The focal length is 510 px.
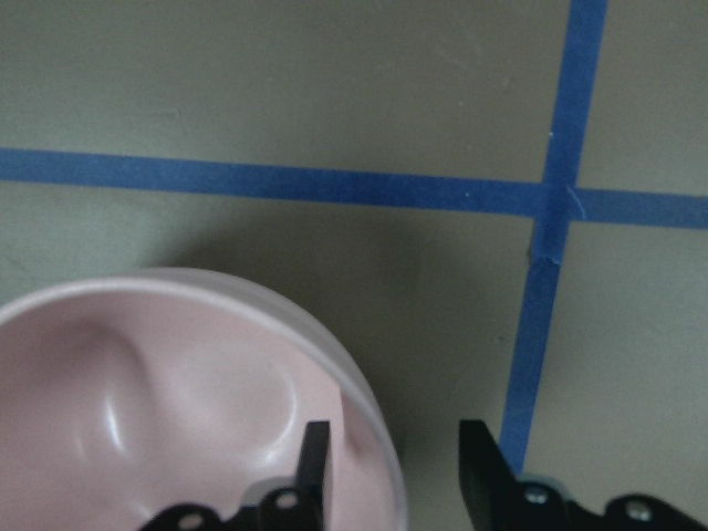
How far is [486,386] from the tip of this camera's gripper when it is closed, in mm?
39

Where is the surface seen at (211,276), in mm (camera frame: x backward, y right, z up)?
(-162, -45, -3)

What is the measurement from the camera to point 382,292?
166 mm

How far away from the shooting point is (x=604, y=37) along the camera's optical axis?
0.14m

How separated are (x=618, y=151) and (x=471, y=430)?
0.09 meters

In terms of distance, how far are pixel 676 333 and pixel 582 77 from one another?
8.7cm

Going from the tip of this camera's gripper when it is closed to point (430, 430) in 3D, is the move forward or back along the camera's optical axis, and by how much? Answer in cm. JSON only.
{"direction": "forward", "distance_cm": 1.9}

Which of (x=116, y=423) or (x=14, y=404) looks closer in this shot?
(x=14, y=404)

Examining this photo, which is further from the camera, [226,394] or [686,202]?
[226,394]

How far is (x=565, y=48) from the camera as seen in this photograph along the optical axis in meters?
0.14

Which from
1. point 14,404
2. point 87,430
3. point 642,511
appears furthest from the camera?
point 87,430

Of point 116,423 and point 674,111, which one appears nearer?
point 674,111

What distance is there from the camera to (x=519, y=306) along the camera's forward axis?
16.5cm

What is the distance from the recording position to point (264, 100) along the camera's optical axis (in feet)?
0.49

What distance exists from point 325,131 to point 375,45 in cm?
2.7

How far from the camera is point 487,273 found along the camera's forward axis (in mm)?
163

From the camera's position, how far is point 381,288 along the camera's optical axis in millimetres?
165

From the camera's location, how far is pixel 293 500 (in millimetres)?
111

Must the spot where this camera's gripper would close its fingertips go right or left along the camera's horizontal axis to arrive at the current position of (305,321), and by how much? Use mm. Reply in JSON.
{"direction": "left", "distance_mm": 27}

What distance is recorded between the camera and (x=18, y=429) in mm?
144

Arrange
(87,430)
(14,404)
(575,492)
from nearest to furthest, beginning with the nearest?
(14,404), (87,430), (575,492)

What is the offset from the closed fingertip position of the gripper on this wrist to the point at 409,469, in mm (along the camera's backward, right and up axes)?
(-24, 7, -15)

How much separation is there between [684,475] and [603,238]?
9.4 centimetres

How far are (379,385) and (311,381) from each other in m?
0.02

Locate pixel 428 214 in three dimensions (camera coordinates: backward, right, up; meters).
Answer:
(-0.158, 0.022, 0.016)

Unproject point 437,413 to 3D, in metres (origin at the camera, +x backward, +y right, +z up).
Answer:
(-0.177, 0.028, -0.050)
